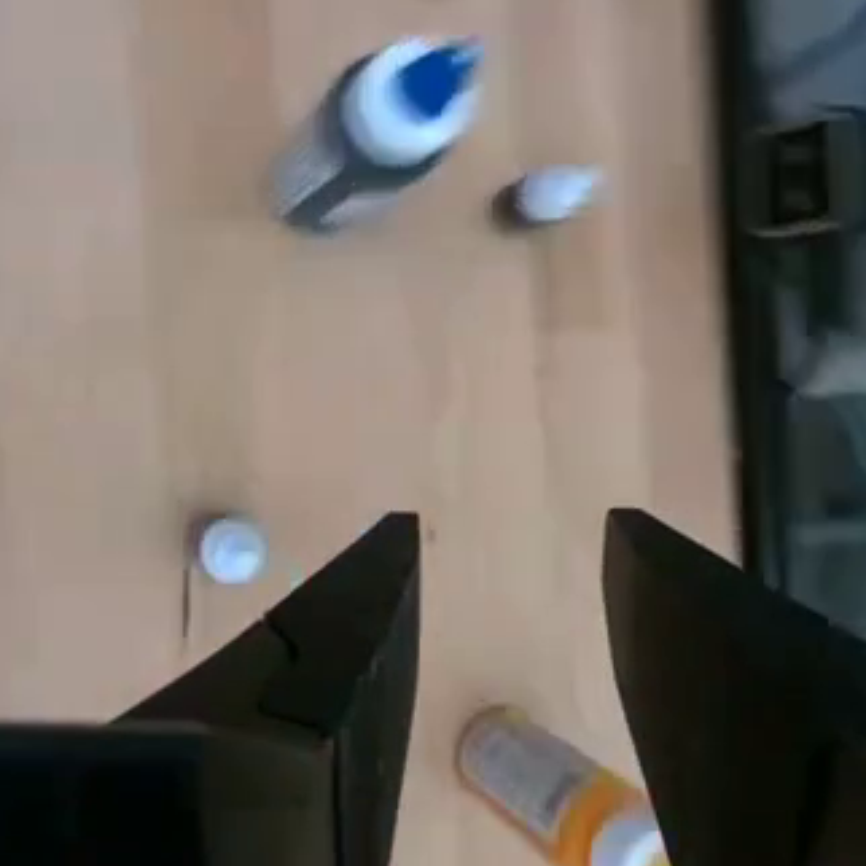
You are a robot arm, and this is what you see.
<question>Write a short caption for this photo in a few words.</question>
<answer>Gripper above bottles on a wooden surface</answer>
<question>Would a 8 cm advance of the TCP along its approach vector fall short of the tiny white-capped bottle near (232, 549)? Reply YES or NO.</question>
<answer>YES</answer>
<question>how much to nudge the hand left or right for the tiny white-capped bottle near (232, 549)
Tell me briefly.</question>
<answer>It's 6.1 cm to the left.</answer>
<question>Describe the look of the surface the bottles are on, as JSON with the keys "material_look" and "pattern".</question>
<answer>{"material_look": "light wood", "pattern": "joined planks in slightly different shades"}</answer>
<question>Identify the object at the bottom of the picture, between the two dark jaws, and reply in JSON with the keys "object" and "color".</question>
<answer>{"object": "bottle", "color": "orange with a pale label"}</answer>
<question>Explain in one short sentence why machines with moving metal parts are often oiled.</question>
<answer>Oil reduces friction and wear between the moving parts.</answer>
